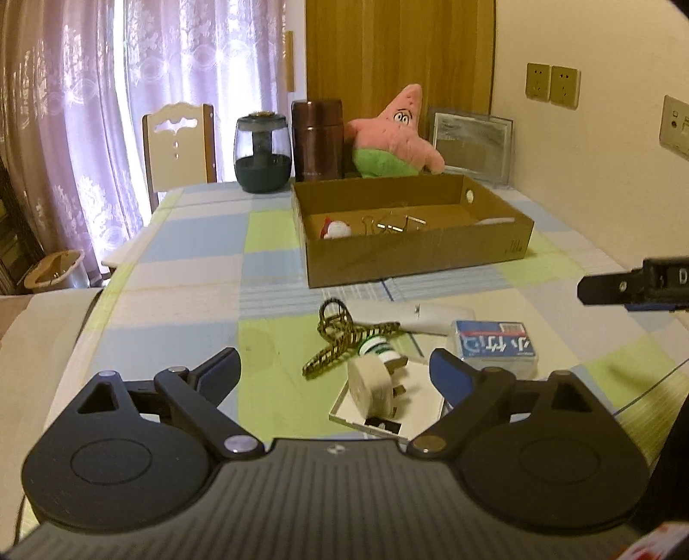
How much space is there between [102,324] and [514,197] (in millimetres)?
815

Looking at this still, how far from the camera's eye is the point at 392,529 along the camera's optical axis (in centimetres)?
3.8

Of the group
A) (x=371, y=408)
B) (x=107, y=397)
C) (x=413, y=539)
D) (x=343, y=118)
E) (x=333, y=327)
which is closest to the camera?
(x=413, y=539)

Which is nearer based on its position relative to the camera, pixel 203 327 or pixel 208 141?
pixel 203 327

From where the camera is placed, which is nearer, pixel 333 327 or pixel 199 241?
pixel 333 327

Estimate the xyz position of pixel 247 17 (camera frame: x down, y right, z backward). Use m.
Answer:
(-1.181, -0.408, -1.084)

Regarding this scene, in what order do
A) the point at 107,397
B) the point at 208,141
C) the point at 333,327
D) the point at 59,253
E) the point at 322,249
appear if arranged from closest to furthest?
the point at 107,397 < the point at 333,327 < the point at 322,249 < the point at 208,141 < the point at 59,253

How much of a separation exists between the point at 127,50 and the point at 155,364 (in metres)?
1.577

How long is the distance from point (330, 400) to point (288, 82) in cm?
99.8

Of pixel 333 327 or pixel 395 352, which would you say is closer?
pixel 395 352

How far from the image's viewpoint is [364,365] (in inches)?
8.83

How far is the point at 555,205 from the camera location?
1.914 ft

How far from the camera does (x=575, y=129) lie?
47.4 cm

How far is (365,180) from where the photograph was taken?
0.541 meters

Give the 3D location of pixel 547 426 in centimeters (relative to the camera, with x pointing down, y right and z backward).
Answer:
(3.6, 5.0, -5.7)

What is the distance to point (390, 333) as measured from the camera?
32.5 centimetres

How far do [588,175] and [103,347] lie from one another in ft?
2.744

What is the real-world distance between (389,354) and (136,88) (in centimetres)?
162.6

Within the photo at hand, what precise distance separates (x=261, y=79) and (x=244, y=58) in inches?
5.43

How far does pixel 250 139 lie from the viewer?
0.601 m

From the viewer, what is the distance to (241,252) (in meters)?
0.455

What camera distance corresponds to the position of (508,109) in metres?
0.664

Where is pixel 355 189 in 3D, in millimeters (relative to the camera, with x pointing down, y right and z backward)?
(-147, 34, -546)
